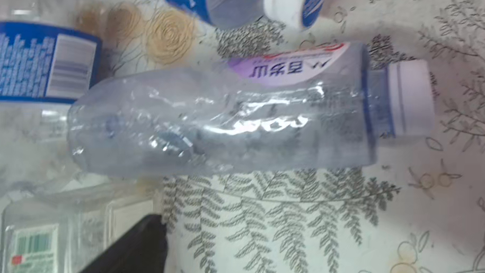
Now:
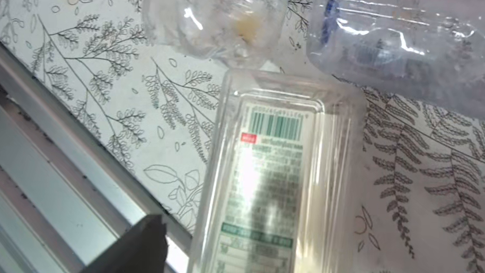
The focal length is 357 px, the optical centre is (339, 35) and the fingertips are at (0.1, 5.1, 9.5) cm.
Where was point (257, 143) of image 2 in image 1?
[22, 262]
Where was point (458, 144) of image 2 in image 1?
[245, 192]
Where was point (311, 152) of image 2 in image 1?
[61, 256]
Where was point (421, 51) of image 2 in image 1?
[137, 143]
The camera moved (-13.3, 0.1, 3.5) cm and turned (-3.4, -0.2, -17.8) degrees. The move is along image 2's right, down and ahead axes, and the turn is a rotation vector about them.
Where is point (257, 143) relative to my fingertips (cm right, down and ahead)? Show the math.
In image 1: (22, 262)
Lens distortion: small
With the camera's turn undone = (22, 262) rotated by (3.4, 0.2, 17.8) degrees = (-17, 130)
Parallax in x = -17 - 257 = -274 px
Pixels from centre = -17 - 339 = -356 px
Depth = (focal length * move right - pixels from centre * move ahead) / parallax = (357 * (-13.3) - (-356) * 3.5) / (-274) = (-4748.1 - (-1246)) / (-274) = -3502.1 / (-274) = 12.8 cm
Right of the camera ≈ -2.9 cm
Down from the camera ≈ 3.6 cm
From the fingertips = (right, down, depth) - fingertips = (-2.9, 3.6, 12.8) - (0.1, 5.1, 9.5) = (-3.0, -1.5, 3.3) cm
Between the fingers? no
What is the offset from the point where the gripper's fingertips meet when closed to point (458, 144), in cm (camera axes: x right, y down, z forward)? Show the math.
In image 1: (245, 192)
Lens distortion: small
With the camera's turn undone = (245, 192) rotated by (3.4, 0.2, 17.8) degrees = (209, 133)
Parallax in x = 209 - 458 = -249 px
Pixels from centre = 209 - 339 = -130 px
Depth = (focal length * move right - pixels from centre * move ahead) / parallax = (357 * (-13.3) - (-130) * 3.5) / (-249) = (-4748.1 - (-455)) / (-249) = -4293.1 / (-249) = 17.2 cm
Right of the camera ≈ 5.8 cm
Down from the camera ≈ 5.0 cm
From the fingertips = (right, down, depth) - fingertips = (5.8, 5.0, 17.2) - (0.1, 5.1, 9.5) = (5.7, -0.1, 7.7) cm
Between the fingers? no
